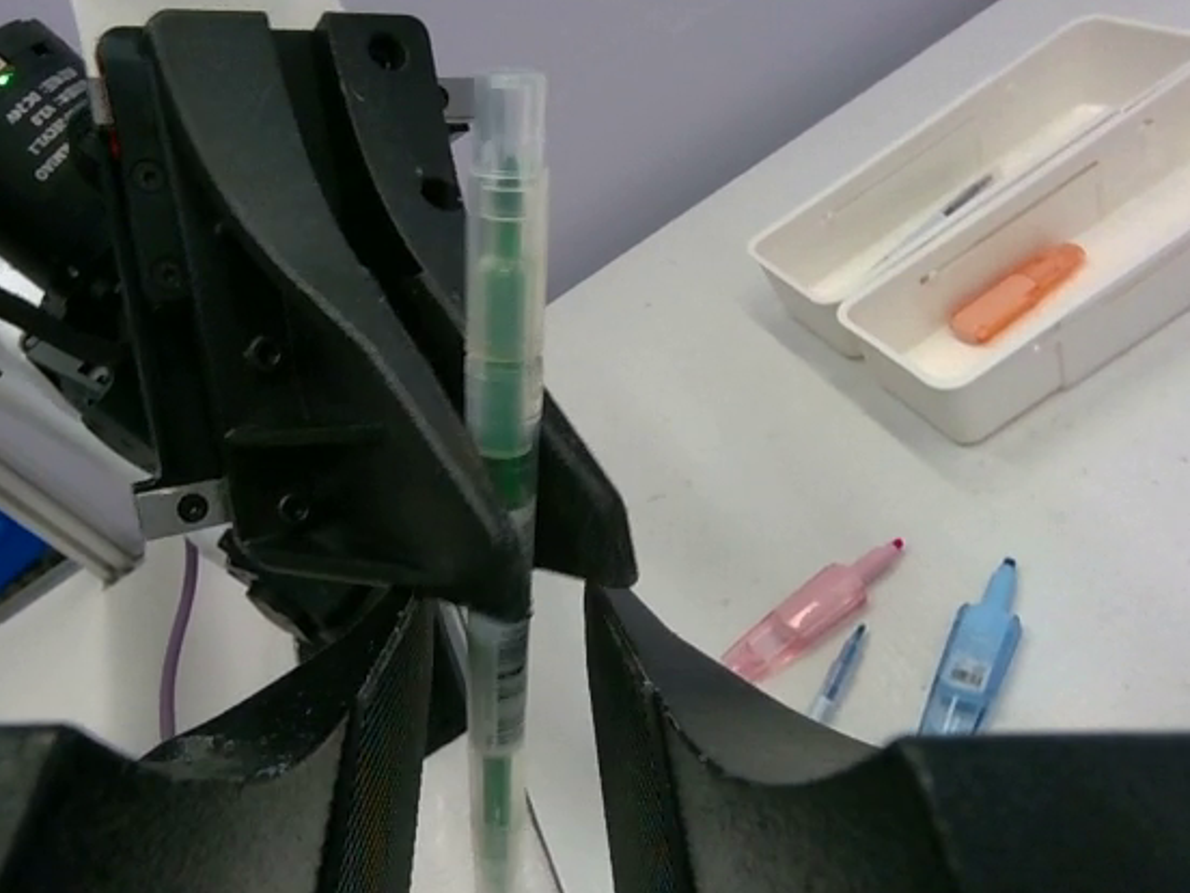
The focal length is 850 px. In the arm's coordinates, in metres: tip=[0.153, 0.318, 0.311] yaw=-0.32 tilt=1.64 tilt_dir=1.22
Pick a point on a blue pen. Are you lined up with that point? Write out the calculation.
Blue pen: pixel (986, 633)
Going straight down, the gripper lands at: (509, 566)
Offset right in the picture ≈ 0.091 m
Offset up in the picture ≈ 0.124 m, ignoring height (the point only appears below the landing spot because of the viewpoint)
Picture right, in the arm's axes = (cos(yaw), sin(yaw)) = (cos(-0.32), sin(-0.32)) = (0.949, -0.315)
Picture up, in the arm's axes = (-sin(yaw), cos(yaw)) = (0.315, 0.949)
Move = offset right × picture right + offset up × picture up = 0.091 × (0.949, -0.315) + 0.124 × (0.315, 0.949) = (0.125, 0.089) m
Target = tip + move = (0.153, 0.318) + (0.125, 0.089) = (0.278, 0.407) m
Length of the move = √(0.125² + 0.089²) = 0.153 m
Lined up (within 0.02 m)? 0.153 ≥ 0.02, so no
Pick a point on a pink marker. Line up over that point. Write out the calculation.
Pink marker: pixel (828, 600)
Going straight down, the gripper lands at: (509, 566)
Offset right in the picture ≈ 0.028 m
Offset up in the picture ≈ 0.162 m, ignoring height (the point only appears below the landing spot because of the viewpoint)
Picture right, in the arm's axes = (cos(yaw), sin(yaw)) = (cos(-0.32), sin(-0.32)) = (0.949, -0.315)
Picture up, in the arm's axes = (-sin(yaw), cos(yaw)) = (0.315, 0.949)
Move = offset right × picture right + offset up × picture up = 0.028 × (0.949, -0.315) + 0.162 × (0.315, 0.949) = (0.078, 0.145) m
Target = tip + move = (0.153, 0.318) + (0.078, 0.145) = (0.231, 0.463) m
Length of the move = √(0.078² + 0.145²) = 0.165 m
Lined up before the move (within 0.02 m)? 0.165 ≥ 0.02, so no
